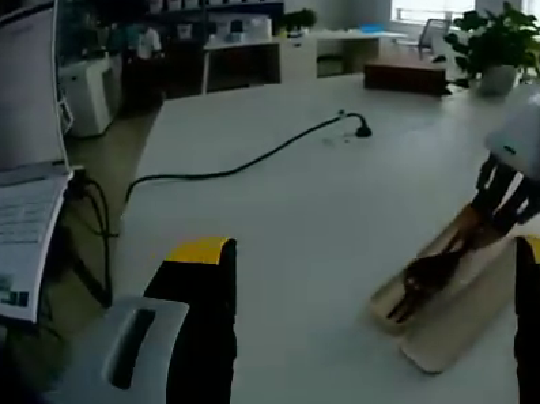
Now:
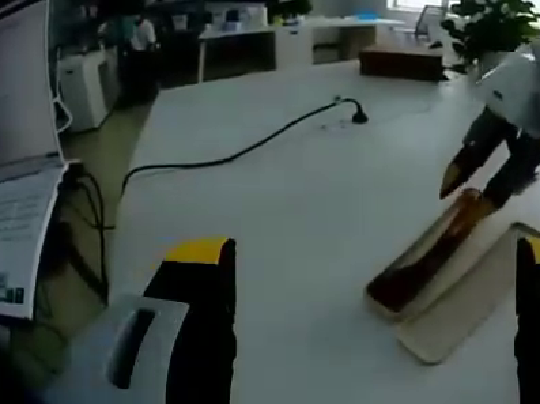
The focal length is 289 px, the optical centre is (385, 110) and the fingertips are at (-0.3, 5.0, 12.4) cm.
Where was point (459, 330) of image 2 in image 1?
[461, 341]
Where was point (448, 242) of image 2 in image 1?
[449, 257]
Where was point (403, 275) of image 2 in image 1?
[405, 289]
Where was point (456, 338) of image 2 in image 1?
[458, 348]
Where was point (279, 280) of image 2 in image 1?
[281, 291]
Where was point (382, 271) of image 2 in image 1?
[385, 285]
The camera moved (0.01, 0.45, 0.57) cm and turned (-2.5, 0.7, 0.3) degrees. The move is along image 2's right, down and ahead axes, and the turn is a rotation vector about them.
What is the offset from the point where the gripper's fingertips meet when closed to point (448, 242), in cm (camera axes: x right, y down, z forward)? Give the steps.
In image 1: (449, 257)
Lens distortion: too large to triangulate
Depth by eye: about 32.7 cm
Right of the camera: about 7.8 cm
Down from the camera: about 16.5 cm
Offset = (right, down, depth) - fingertips = (7.8, 16.5, 32.7) - (-0.3, 5.0, 12.4) = (8.1, 11.5, 20.3) cm
Between the fingers? no
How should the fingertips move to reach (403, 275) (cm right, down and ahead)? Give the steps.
In image 1: (405, 289)
Lens distortion: too large to triangulate
Depth by eye: about 28.0 cm
Right of the camera: about 1.9 cm
Down from the camera: about 18.1 cm
Offset = (right, down, depth) - fingertips = (1.9, 18.1, 28.0) - (-0.3, 5.0, 12.4) = (2.2, 13.1, 15.6) cm
Between the fingers? no
